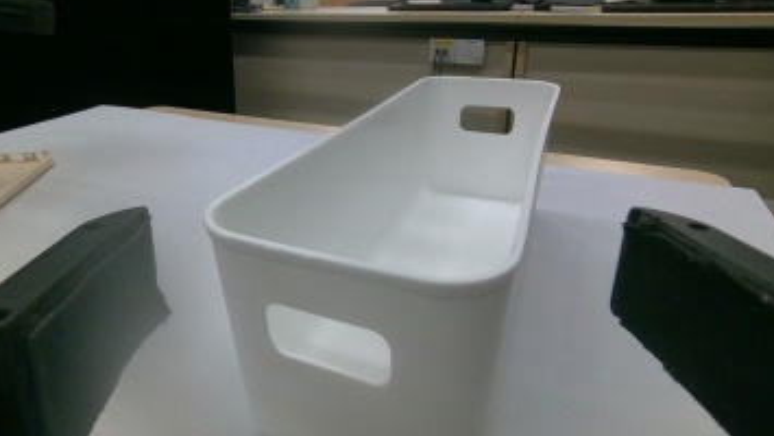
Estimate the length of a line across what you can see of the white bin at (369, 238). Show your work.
Actual size ~ 9.2 cm
Edge pixels: (204, 219), (509, 285)
Size in pixels = sqrt((509 - 204)**2 + (285 - 219)**2) = 312 px
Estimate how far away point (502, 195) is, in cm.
37.3
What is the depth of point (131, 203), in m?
0.40
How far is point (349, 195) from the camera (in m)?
0.26
